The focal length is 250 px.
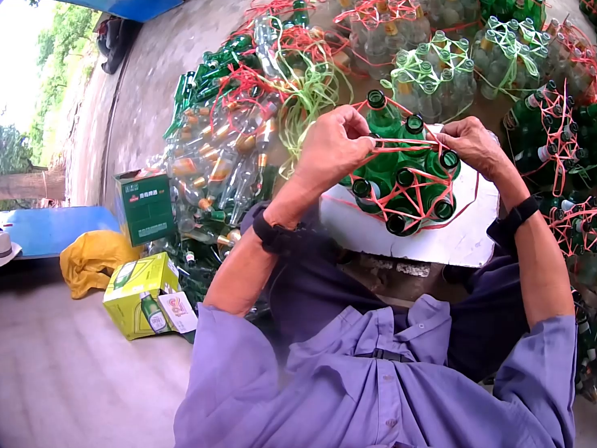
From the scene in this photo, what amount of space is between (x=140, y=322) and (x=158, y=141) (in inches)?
44.24

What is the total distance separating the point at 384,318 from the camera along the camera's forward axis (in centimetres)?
41.0

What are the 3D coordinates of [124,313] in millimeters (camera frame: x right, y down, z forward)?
(-669, 335, 738)

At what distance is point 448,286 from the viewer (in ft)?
2.20

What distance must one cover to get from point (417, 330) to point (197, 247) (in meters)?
0.89

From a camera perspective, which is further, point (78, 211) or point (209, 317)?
point (78, 211)

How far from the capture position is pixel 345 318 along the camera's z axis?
17.58 inches

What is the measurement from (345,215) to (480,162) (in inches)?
15.21

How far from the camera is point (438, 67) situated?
486mm

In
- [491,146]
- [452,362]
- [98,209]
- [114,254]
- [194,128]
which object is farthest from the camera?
[98,209]

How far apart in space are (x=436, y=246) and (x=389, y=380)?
357 mm

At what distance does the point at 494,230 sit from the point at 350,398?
0.32m

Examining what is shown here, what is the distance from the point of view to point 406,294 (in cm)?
75.6

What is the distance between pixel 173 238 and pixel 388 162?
3.684 feet

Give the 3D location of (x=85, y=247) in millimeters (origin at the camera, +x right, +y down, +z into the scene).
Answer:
(-1167, 121, 984)

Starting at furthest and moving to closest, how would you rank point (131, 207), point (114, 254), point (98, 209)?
point (98, 209) → point (114, 254) → point (131, 207)

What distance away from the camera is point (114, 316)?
0.71 meters

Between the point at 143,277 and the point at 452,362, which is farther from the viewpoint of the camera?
the point at 143,277

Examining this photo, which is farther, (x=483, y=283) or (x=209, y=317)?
(x=483, y=283)

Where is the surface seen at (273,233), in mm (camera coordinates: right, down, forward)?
(-29, 12, 293)

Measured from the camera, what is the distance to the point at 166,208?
93.9cm

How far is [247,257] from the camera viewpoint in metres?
0.30

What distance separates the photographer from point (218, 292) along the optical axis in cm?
31.4
